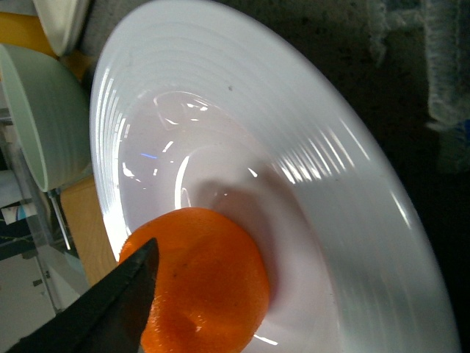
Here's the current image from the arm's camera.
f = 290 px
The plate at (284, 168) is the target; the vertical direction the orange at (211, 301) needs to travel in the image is up.
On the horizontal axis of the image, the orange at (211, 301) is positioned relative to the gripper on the left.
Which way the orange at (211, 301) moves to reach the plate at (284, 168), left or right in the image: right.
